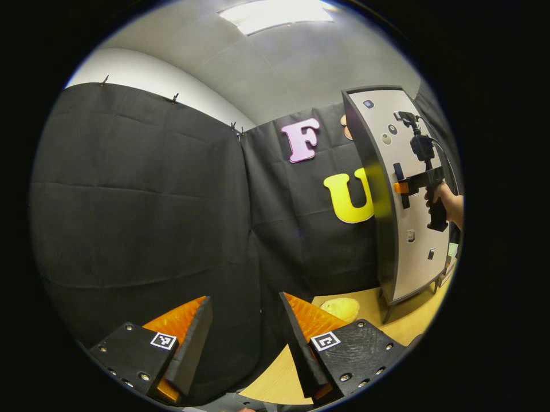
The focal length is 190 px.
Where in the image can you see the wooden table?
(406,329)

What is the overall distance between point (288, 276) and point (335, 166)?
2.825 ft

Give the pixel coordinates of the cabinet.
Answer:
(409,229)

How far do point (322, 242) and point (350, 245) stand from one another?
0.173 metres

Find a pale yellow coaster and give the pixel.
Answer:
(341, 307)

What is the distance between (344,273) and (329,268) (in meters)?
0.108

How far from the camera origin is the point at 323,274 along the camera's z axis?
40.59 inches

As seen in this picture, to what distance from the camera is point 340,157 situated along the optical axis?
3.569 ft

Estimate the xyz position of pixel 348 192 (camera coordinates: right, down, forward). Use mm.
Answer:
(432, -88, 1012)

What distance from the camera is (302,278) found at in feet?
3.582

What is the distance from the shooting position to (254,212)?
1234 millimetres

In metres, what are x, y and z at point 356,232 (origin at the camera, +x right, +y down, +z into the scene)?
(0.473, 0.169, 0.972)

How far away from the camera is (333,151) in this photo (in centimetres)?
110.8

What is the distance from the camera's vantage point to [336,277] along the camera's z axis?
994 mm

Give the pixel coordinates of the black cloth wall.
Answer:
(137, 218)

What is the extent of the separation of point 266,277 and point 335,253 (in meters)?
0.476

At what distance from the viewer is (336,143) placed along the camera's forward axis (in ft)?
3.635

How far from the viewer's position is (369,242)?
0.931m
